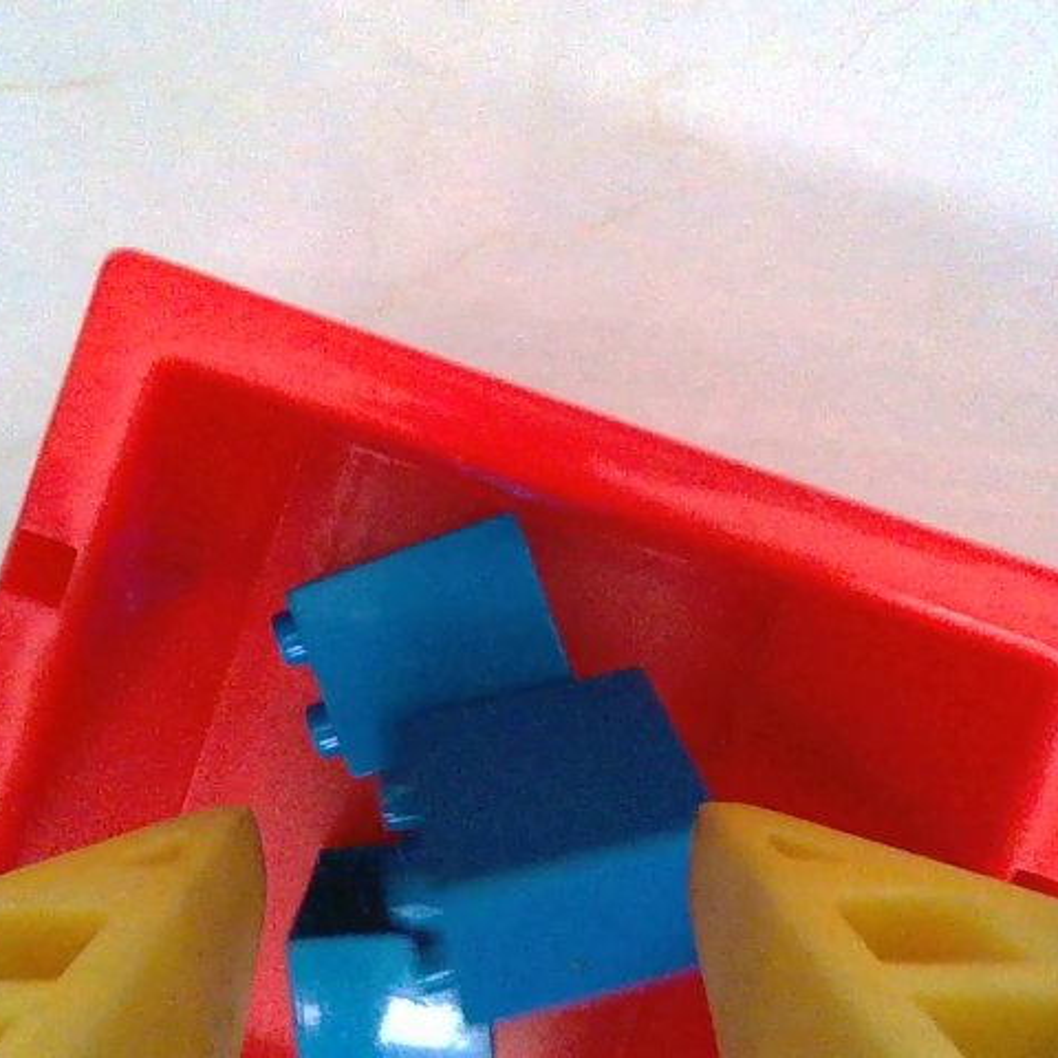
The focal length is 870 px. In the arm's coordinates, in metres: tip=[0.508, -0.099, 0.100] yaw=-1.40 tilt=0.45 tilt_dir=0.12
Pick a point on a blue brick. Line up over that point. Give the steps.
Blue brick: pixel (552, 827)
Spot straight below the gripper: (470, 775)
Error right in the image: about 0.011 m
Error up in the image: about -0.006 m
Image right, in the arm's axes = (cos(yaw), sin(yaw)) = (cos(-1.40), sin(-1.40)) = (0.170, -0.985)
Image up, in the arm's axes = (-sin(yaw), cos(yaw)) = (0.985, 0.170)
Move = error right * image right + error up * image up = 0.011 * (0.170, -0.985) + (-0.006) * (0.985, 0.170) = (-0.004, -0.012) m
New position = tip + move = (0.508, -0.099) + (-0.004, -0.012) = (0.504, -0.111) m
Length of the move = sqrt((-0.004)^2 + (-0.012)^2) = 0.013 m
Lined up already (within 0.02 m)? 0.013 < 0.02, so yes
